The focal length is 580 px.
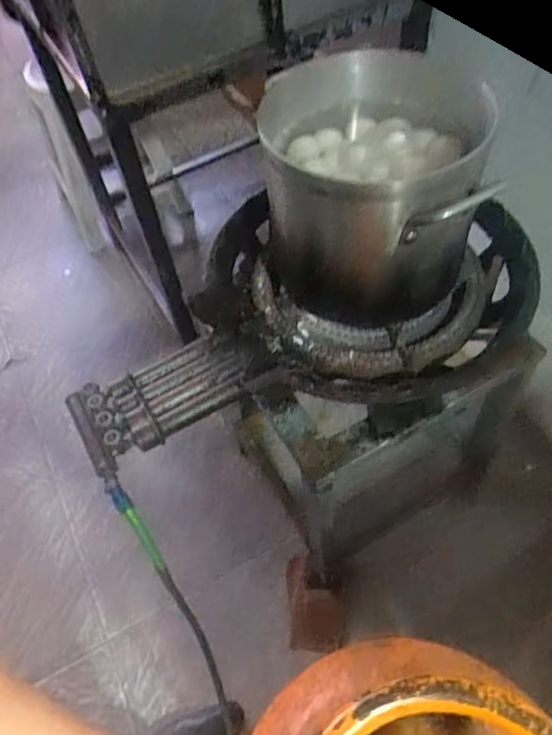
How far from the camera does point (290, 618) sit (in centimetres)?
122.6

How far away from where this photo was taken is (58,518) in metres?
1.397

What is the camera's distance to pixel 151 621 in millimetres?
1239

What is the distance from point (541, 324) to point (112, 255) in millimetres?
1313

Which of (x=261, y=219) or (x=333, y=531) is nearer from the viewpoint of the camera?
(x=261, y=219)

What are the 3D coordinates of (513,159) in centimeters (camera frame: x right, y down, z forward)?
(37.5, -32.9, 91.4)

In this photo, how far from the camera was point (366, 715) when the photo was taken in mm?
347

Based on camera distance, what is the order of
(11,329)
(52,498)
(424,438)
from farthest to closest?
(11,329) → (52,498) → (424,438)

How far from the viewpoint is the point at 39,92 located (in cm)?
170.6

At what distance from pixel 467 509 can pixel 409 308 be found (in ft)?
2.293

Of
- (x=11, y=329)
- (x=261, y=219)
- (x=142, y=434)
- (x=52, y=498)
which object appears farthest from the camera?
(x=11, y=329)

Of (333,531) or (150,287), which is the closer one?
(333,531)

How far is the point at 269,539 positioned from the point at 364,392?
27.81 inches

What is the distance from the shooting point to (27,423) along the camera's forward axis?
157.1 centimetres

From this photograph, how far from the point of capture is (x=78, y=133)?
5.980ft

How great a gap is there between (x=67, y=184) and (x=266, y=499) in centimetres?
138.9

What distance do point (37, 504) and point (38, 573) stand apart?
6.94 inches

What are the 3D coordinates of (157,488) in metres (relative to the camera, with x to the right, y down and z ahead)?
(-0.288, 0.294, 1.401)

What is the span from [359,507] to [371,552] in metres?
0.097

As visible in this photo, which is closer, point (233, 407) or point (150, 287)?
point (233, 407)

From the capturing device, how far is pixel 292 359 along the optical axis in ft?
2.626

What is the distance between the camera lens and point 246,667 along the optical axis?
3.861 ft

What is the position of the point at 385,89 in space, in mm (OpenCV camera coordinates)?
(140, -358, 744)
